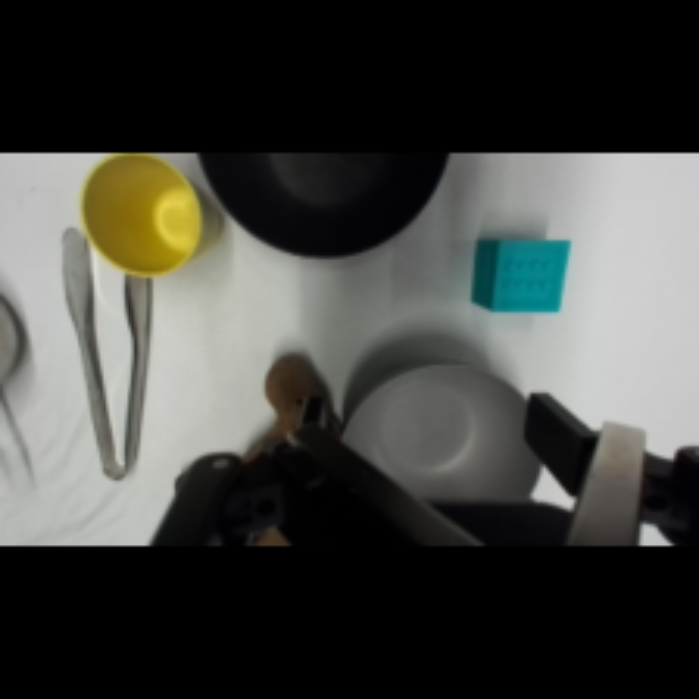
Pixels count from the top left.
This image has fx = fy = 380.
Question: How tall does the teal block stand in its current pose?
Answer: 0.051 m

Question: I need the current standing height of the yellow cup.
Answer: 0.080 m

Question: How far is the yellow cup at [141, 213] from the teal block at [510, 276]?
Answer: 0.298 m

